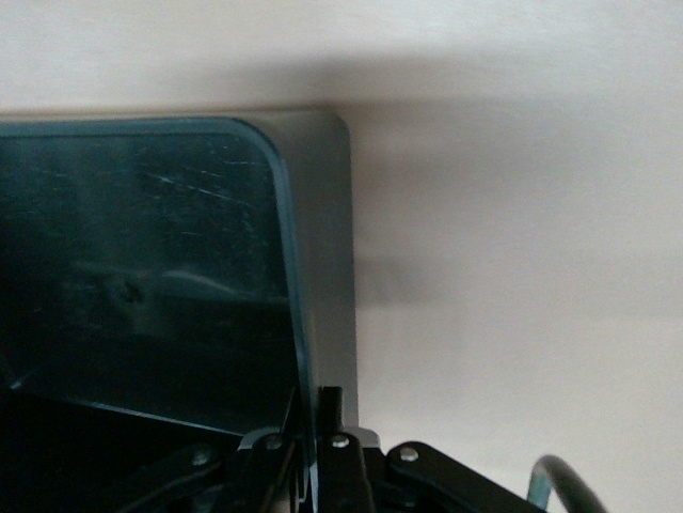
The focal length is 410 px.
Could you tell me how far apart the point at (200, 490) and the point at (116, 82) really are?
213 millimetres
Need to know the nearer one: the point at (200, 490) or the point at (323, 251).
the point at (200, 490)
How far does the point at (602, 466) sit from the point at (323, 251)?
267 millimetres
